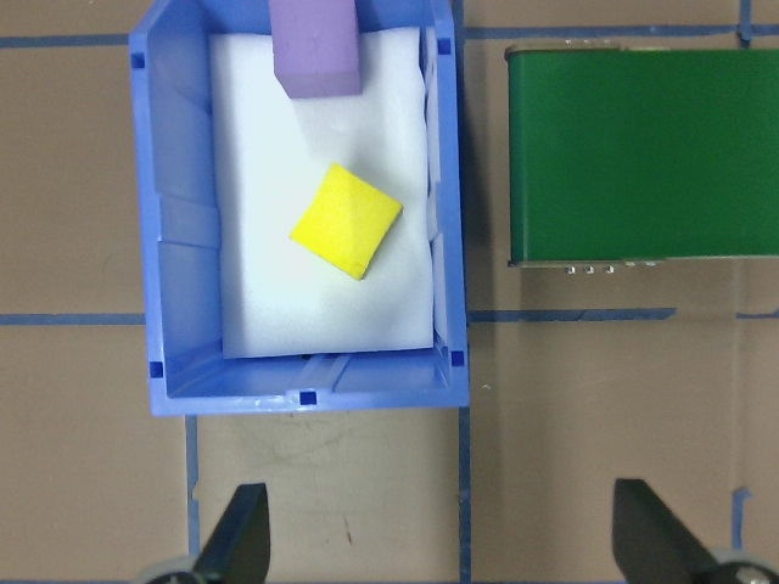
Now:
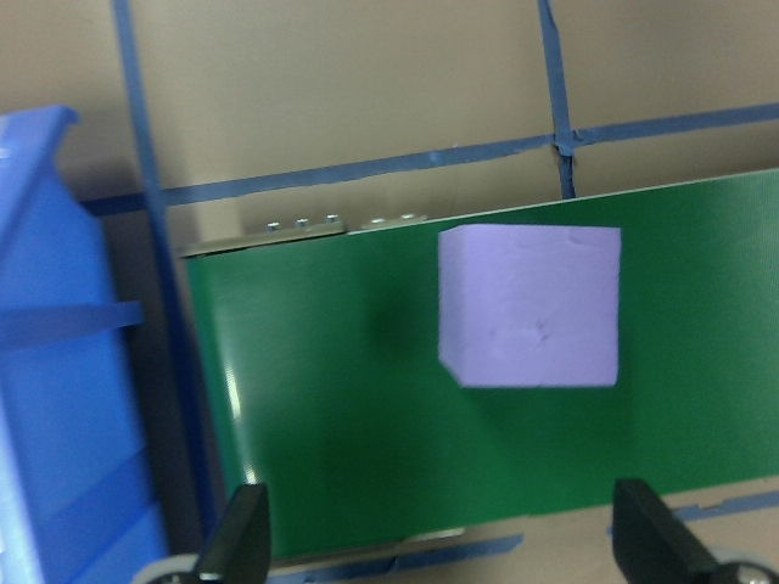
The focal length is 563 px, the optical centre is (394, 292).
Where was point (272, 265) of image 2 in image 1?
[572, 64]
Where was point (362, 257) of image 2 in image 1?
[630, 65]
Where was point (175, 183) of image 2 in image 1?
[475, 23]
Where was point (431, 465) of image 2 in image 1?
[653, 208]
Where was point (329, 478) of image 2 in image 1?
[586, 208]
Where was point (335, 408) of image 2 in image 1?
[597, 162]
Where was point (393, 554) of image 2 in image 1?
[582, 308]
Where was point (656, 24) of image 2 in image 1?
out of view
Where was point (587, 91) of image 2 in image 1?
out of view
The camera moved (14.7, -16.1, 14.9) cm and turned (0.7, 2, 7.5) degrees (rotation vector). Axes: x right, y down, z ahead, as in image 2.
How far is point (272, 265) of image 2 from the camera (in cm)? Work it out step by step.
Match in image 1: (572, 64)
Lens distortion: small
With the camera's turn undone = (572, 64) rotated by (-0.7, -2, -7.5) degrees = (520, 54)
Shift in x = 520 − 272 = 248 px
Pixels from centre = 520 − 394 = 126 px
Depth = (focal length × move right − pixels from centre × move ahead) / shift = (563 × 14.7 − 126 × 14.9) / 248 = (8276.1 − 1877.4) / 248 = 6398.7 / 248 = 25.8 cm
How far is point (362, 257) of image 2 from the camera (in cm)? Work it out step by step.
Match in image 1: (630, 65)
Lens distortion: small
With the camera's turn undone = (630, 65) rotated by (-0.7, -2, -7.5) degrees = (576, 49)
Shift in x = 576 − 362 = 214 px
Pixels from centre = 576 − 394 = 182 px
Depth = (focal length × move right − pixels from centre × move ahead) / shift = (563 × 14.7 − 182 × 14.9) / 214 = (8276.1 − 2711.8) / 214 = 5564.3 / 214 = 26.0 cm
